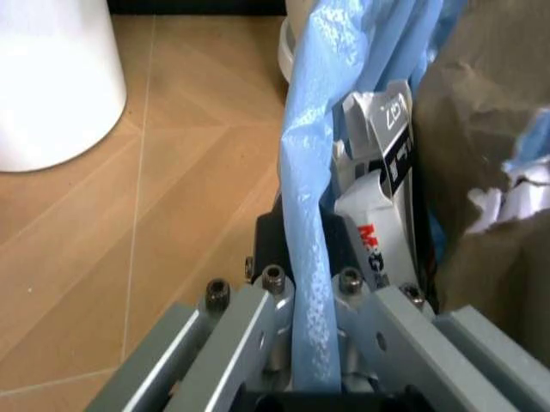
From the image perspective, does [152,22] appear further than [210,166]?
Yes

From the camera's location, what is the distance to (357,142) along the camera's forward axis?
0.393 feet

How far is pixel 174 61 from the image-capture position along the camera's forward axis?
80.8 centimetres

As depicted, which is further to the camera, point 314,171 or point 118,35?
point 118,35

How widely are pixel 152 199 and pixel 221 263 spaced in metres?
0.185

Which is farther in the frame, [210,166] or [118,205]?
[210,166]

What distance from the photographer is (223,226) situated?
0.567m

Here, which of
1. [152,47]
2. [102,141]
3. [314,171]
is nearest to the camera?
[314,171]

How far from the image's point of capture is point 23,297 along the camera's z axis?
45.5cm

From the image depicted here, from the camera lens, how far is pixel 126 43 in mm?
822

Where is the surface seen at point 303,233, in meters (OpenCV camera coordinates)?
(0.010, 0.006, 0.091)

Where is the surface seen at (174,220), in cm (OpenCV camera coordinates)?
(-20.1, 1.9, 55.9)

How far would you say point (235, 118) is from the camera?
724 millimetres

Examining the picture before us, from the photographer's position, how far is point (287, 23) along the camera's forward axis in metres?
0.741

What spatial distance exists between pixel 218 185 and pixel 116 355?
1.002ft

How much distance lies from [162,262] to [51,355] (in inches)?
7.48

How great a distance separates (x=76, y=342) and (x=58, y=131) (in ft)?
1.045

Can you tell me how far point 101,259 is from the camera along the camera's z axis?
1.646ft

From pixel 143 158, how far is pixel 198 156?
12.3 centimetres

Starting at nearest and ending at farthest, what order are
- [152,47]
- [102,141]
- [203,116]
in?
1. [102,141]
2. [203,116]
3. [152,47]

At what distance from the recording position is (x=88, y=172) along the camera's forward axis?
58.7cm

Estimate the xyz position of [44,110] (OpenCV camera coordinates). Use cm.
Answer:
(-42.9, -13.7, 51.2)

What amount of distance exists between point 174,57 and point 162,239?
1.581ft
